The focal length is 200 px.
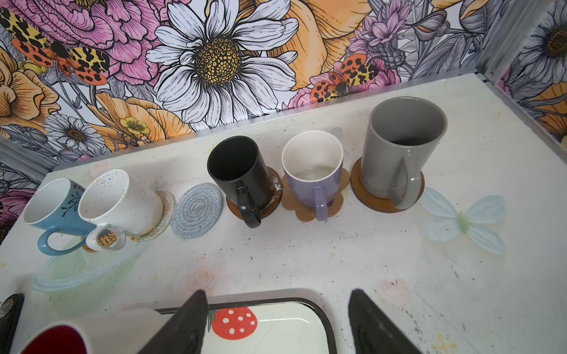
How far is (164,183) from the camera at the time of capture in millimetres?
452

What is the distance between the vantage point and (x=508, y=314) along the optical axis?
0.226 meters

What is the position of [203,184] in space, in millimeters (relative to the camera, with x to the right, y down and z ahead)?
(-157, -6, 419)

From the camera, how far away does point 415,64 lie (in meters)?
0.443

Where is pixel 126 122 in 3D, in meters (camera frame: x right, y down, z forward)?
(-0.389, -0.158, 0.513)

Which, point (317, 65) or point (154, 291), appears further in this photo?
point (317, 65)

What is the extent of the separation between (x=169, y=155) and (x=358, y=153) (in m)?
0.440

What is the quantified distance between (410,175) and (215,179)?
0.243 metres

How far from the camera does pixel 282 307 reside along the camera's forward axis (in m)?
0.265

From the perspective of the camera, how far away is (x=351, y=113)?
1.417ft

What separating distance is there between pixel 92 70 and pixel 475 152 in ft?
2.405

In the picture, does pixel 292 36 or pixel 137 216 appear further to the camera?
pixel 292 36

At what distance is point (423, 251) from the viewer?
0.275m

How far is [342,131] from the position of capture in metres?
0.412

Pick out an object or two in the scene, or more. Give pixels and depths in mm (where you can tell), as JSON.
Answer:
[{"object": "white speckled cup", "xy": [120, 205], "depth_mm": 310}, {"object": "light blue cup", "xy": [52, 211]}, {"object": "grey-blue coaster", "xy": [196, 211], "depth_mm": 387}, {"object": "paw-shaped coaster", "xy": [289, 199]}, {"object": "counter", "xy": [306, 260], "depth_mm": 302}, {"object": "lavender cup", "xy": [313, 178]}]

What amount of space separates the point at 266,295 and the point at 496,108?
506 millimetres

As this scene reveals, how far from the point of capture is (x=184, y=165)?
0.466m

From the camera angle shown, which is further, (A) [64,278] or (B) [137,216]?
(A) [64,278]
